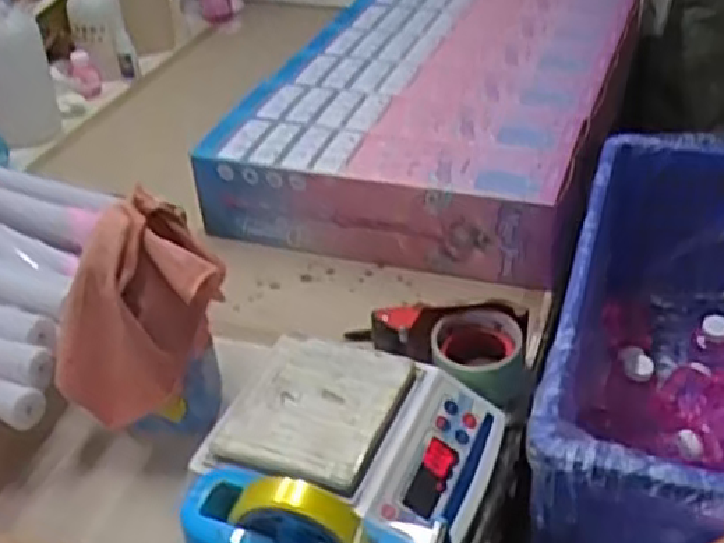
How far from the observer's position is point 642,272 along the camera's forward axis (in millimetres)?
1131

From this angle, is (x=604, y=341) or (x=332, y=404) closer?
(x=332, y=404)

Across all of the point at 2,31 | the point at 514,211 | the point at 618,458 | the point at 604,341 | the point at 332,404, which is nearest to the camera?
the point at 618,458

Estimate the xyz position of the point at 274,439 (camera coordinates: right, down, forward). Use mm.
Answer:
(-70, 133, 738)

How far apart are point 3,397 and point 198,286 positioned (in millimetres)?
198

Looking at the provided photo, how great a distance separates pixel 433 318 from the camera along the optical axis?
865mm

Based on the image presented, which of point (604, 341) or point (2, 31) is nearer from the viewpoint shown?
point (604, 341)

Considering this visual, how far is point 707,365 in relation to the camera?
108.6 cm

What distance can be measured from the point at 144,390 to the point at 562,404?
0.344m

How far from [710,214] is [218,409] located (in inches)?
24.32

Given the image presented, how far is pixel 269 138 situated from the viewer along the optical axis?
1080 mm

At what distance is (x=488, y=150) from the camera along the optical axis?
100.2 centimetres

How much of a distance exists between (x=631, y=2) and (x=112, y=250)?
3.000 feet

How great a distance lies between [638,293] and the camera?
1159 millimetres

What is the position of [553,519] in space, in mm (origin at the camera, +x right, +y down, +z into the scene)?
(143, 186, 682)

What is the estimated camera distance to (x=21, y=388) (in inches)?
31.06

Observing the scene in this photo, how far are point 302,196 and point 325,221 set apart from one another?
4.0cm

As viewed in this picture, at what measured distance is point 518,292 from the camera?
100.6cm

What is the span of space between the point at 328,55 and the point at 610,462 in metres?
0.772

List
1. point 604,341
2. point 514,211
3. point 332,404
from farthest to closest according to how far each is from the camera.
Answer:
point 604,341, point 514,211, point 332,404

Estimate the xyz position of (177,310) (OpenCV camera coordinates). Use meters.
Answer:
(-0.149, 0.032, 0.758)

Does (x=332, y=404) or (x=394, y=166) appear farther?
(x=394, y=166)

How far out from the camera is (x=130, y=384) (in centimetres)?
77.2
